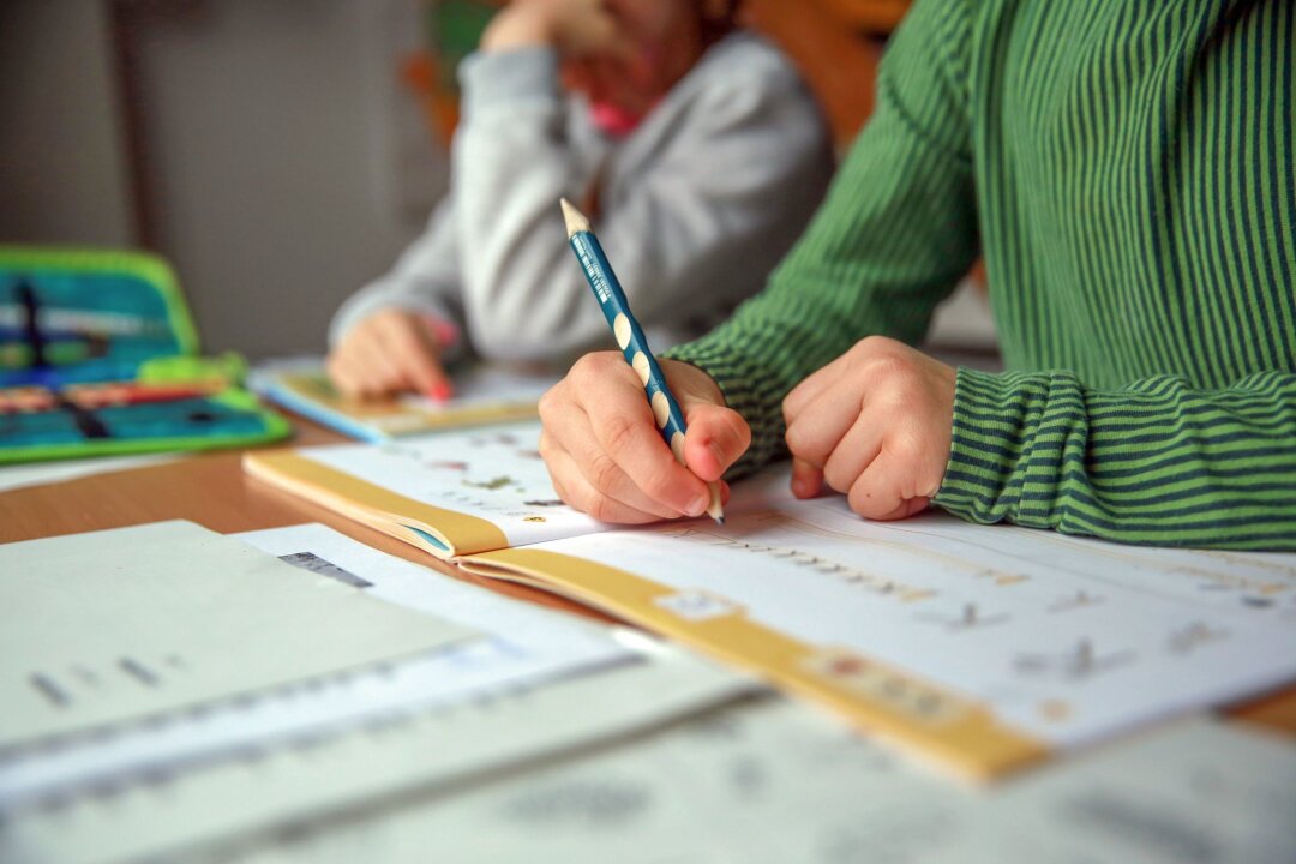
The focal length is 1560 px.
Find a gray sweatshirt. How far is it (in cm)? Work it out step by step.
Location: (645, 219)
Endpoints: (334, 321), (827, 133)
Apparent size = sqrt((827 - 334)**2 + (321 - 133)**2) = 528 px
Actual size ~ 36.4 cm
Depth = focal length * actual size / apparent size = 1560 * 36.4 / 528 = 107.5 cm
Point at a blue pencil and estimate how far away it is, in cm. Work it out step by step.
Location: (631, 341)
Endpoints: (564, 198), (723, 522)
Apparent size = sqrt((723 - 564)**2 + (522 - 198)**2) = 361 px
Actual size ~ 14.1 cm
Depth = focal length * actual size / apparent size = 1560 * 14.1 / 361 = 60.9 cm
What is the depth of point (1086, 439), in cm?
58.8
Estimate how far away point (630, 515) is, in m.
0.594
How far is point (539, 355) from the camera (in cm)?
106.8
